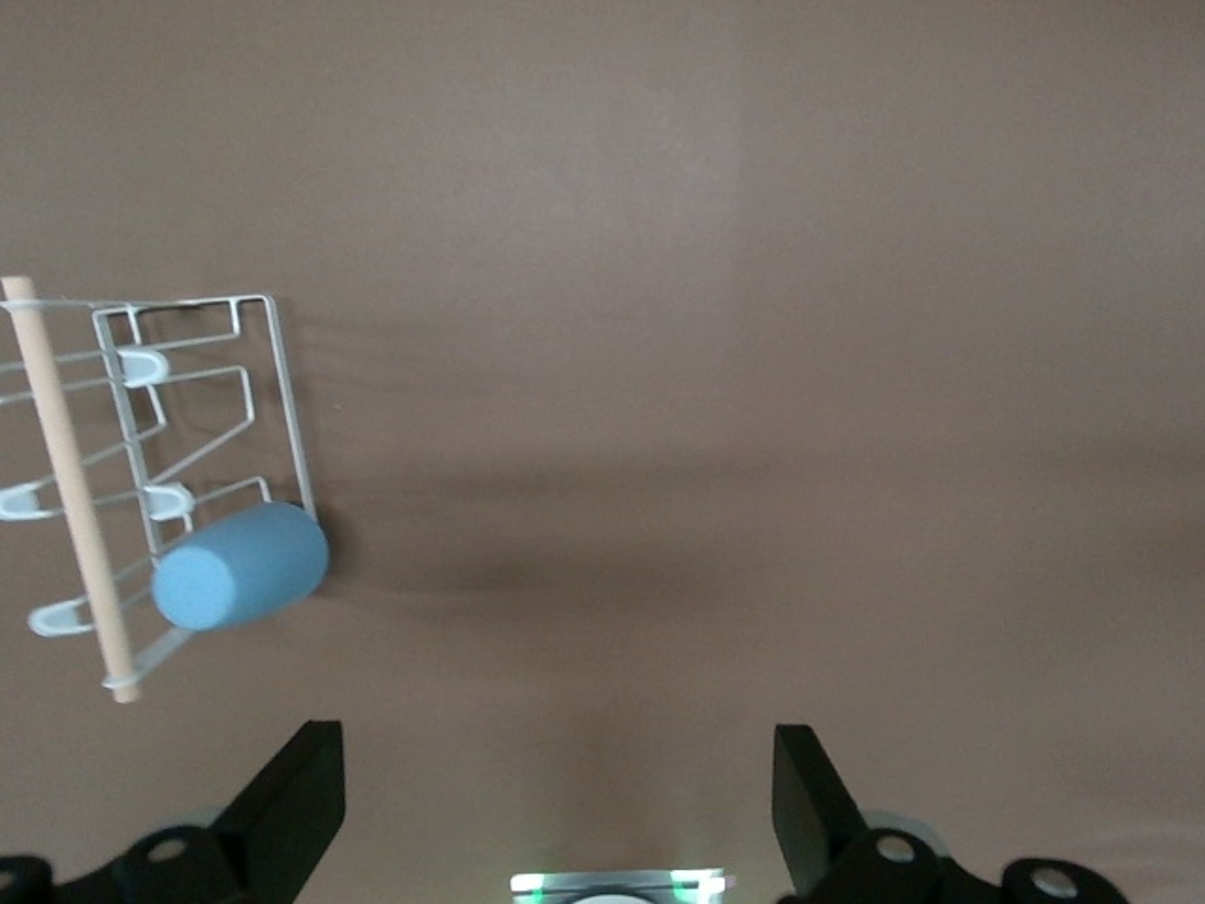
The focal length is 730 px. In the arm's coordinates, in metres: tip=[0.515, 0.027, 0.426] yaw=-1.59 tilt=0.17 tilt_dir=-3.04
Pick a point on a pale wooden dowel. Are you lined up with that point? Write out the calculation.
Pale wooden dowel: at (19, 290)
Spot straight below the gripper: (584, 402)
Error right in the image ≈ -0.294 m
Error up in the image ≈ 0.096 m
Image right, in the arm's axes = (cos(yaw), sin(yaw)) = (cos(-1.59), sin(-1.59)) = (-0.019, -1.000)
Image up, in the arm's axes = (-sin(yaw), cos(yaw)) = (1.000, -0.019)
Move = error right · image right + error up · image up = -0.294 · (-0.019, -1.000) + 0.096 · (1.000, -0.019) = (0.102, 0.292) m
New position = tip + move = (0.515, 0.027) + (0.102, 0.292) = (0.617, 0.319) m
Distance to move = √(0.102² + 0.292²) = 0.309 m
Lined up (within 0.02 m)? 0.309 ≥ 0.02, so no
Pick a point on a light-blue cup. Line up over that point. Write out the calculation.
Light-blue cup: at (257, 560)
Spot straight below the gripper: (584, 402)
Error right in the image ≈ -0.218 m
Error up in the image ≈ -0.081 m
Image right, in the arm's axes = (cos(yaw), sin(yaw)) = (cos(-1.59), sin(-1.59)) = (-0.019, -1.000)
Image up, in the arm's axes = (-sin(yaw), cos(yaw)) = (1.000, -0.019)
Move = error right · image right + error up · image up = -0.218 · (-0.019, -1.000) + (-0.081) · (1.000, -0.019) = (-0.077, 0.220) m
New position = tip + move = (0.515, 0.027) + (-0.077, 0.220) = (0.438, 0.247) m
Distance to move = √((-0.077)² + 0.220²) = 0.233 m
Lined up before the move (within 0.02 m)? 0.233 ≥ 0.02, so no
